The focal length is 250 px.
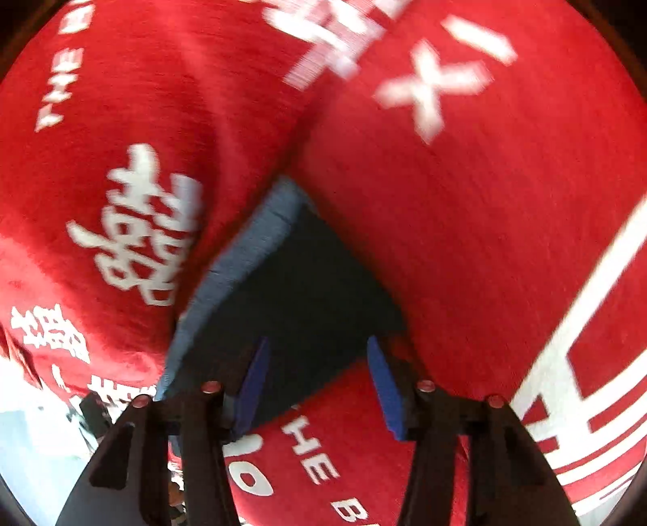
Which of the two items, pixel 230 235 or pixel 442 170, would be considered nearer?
pixel 442 170

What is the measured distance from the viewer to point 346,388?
0.164 meters

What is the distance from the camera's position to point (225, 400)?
74 millimetres

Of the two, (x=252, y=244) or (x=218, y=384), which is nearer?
(x=218, y=384)

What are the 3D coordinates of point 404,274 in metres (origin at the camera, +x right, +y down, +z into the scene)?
(0.053, 0.000, 0.147)

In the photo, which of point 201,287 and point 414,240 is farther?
point 201,287

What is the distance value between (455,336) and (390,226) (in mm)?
78

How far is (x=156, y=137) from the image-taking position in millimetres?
156

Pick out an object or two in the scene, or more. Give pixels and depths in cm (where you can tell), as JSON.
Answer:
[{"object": "pants", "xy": [307, 283], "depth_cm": 18.3}, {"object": "blue band", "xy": [242, 259]}]

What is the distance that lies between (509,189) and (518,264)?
0.126 feet

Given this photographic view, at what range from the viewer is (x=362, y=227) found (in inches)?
6.59

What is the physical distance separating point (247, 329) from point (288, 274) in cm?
6.9

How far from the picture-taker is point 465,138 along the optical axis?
0.105 meters

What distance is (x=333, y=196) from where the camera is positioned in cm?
18.5

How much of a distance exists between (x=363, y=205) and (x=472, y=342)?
0.368 feet

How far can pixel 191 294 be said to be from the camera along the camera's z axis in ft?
0.966

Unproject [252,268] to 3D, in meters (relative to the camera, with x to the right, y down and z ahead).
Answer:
(-0.056, -0.006, 0.207)

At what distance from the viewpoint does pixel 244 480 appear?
23.5 centimetres
